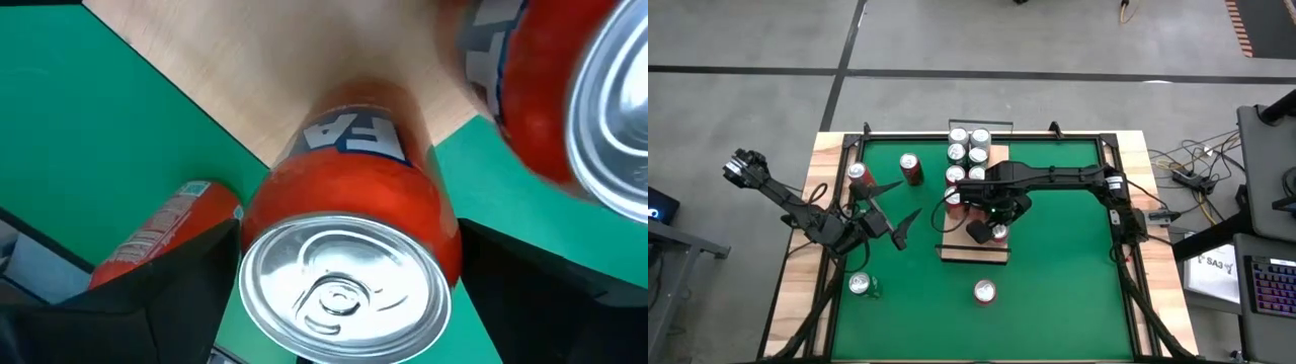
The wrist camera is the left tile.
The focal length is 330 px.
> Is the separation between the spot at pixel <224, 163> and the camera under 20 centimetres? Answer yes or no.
no
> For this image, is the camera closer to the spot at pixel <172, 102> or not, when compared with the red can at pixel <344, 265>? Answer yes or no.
no
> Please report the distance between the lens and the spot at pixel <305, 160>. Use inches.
3.8 inches
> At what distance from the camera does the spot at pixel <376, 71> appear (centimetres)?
17.6 centimetres
